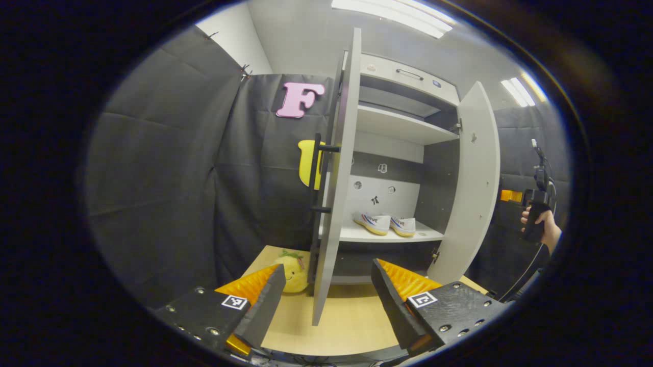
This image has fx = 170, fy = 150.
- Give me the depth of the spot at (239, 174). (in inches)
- Its depth is about 35.2 in.
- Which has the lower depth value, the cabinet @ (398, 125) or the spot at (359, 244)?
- The cabinet @ (398, 125) is closer to the camera.
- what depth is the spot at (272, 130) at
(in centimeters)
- Maybe 92.6 cm.
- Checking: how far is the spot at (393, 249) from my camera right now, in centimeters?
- Maybe 82.4 cm.
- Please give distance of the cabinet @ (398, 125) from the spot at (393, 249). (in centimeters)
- Estimated: 75.2 cm.
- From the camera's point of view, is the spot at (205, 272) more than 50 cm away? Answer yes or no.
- Yes
